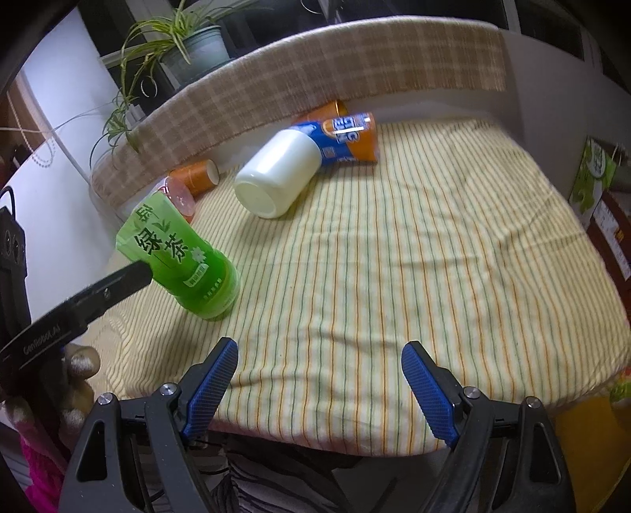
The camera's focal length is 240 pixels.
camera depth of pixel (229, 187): 0.381 m
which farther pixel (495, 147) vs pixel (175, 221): Pixel (495, 147)
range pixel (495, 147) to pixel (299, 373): 0.366 m
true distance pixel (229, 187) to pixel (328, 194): 0.201 m
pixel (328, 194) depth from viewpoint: 0.278 m
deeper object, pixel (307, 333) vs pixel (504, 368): Pixel (307, 333)
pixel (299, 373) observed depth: 0.167 m
